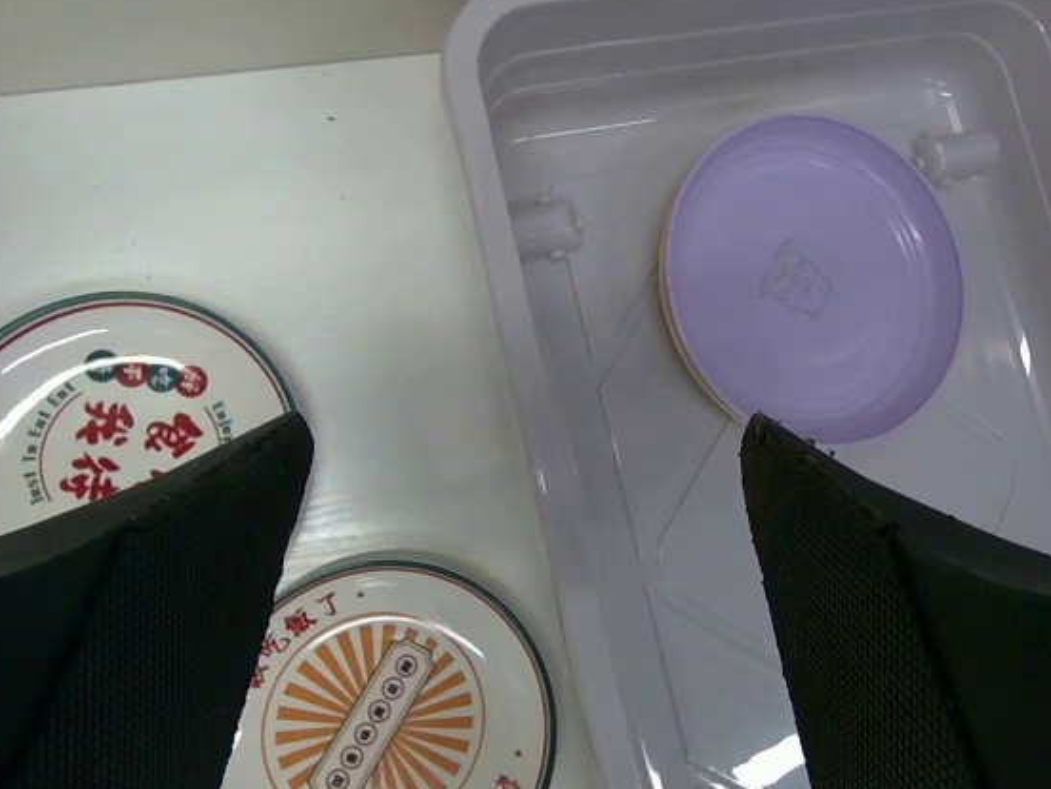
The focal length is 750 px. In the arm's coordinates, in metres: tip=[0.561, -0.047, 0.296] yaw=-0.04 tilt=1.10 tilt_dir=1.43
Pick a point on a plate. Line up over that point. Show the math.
Plate: at (813, 290)
Going straight down, the gripper lands at: (441, 473)
Error right in the picture ≈ 0.225 m
Error up in the picture ≈ 0.115 m
Picture right, in the arm's axes = (cos(yaw), sin(yaw)) = (cos(-0.04), sin(-0.04)) = (0.999, -0.040)
Picture up, in the arm's axes = (-sin(yaw), cos(yaw)) = (0.040, 0.999)
Move = error right × picture right + error up × picture up = 0.225 × (0.999, -0.040) + 0.115 × (0.040, 0.999) = (0.229, 0.106) m
Goal = tip + move = (0.561, -0.047) + (0.229, 0.106) = (0.790, 0.059) m
Length of the move = √(0.229² + 0.106²) = 0.252 m
Lined up before the move (within 0.02 m)? 0.252 ≥ 0.02, so no
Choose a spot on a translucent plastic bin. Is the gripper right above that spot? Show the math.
Translucent plastic bin: at (591, 80)
Going straight down, the gripper lands at: (441, 473)
Error right in the picture ≈ 0.071 m
Error up in the picture ≈ 0.216 m
Picture right, in the arm's axes = (cos(yaw), sin(yaw)) = (cos(-0.04), sin(-0.04)) = (0.999, -0.040)
Picture up, in the arm's axes = (-sin(yaw), cos(yaw)) = (0.040, 0.999)
Move = error right × picture right + error up × picture up = 0.071 × (0.999, -0.040) + 0.216 × (0.040, 0.999) = (0.080, 0.213) m
Goal = tip + move = (0.561, -0.047) + (0.080, 0.213) = (0.641, 0.166) m
Length of the move = √(0.080² + 0.213²) = 0.228 m
Lined up (within 0.02 m)? 0.228 ≥ 0.02, so no
